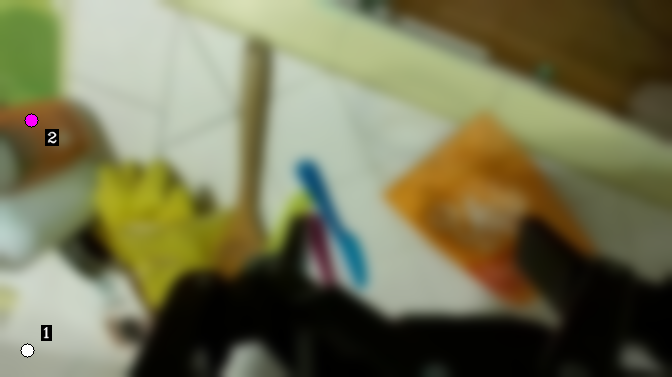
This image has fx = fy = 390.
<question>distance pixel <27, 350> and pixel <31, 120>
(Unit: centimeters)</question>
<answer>around 37.7 centimeters</answer>
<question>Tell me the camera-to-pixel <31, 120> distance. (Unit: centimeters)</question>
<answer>around 35.9 centimeters</answer>
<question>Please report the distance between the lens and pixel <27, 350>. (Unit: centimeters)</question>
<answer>around 54.2 centimeters</answer>
